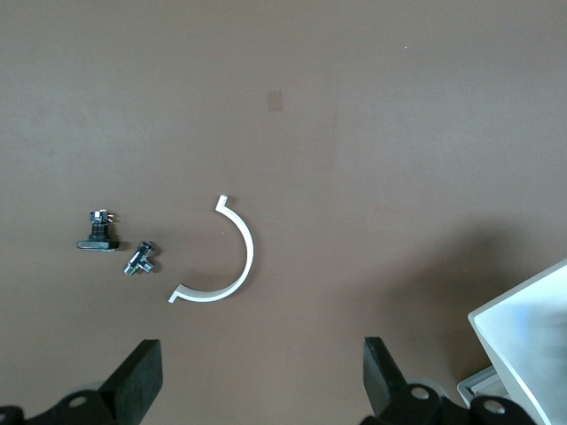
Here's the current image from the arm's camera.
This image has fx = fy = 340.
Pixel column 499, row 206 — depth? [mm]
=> 553 millimetres
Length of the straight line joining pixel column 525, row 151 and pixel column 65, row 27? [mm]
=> 741 millimetres
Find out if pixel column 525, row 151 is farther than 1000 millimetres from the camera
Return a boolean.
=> False
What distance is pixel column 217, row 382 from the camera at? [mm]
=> 593 millimetres
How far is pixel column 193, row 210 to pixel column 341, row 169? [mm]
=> 246 millimetres
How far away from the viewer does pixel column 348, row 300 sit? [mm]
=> 574 millimetres
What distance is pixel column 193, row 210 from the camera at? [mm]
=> 554 millimetres
